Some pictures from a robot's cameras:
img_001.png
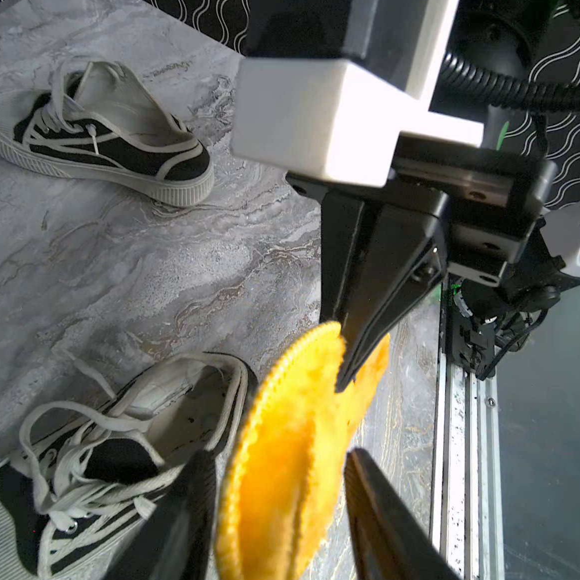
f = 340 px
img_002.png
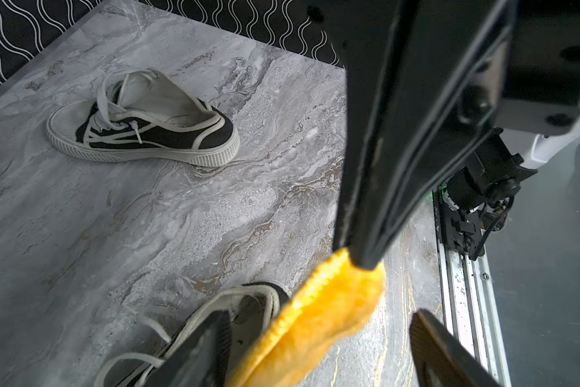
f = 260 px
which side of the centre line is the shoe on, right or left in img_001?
Left
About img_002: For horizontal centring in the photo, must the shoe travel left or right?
Right
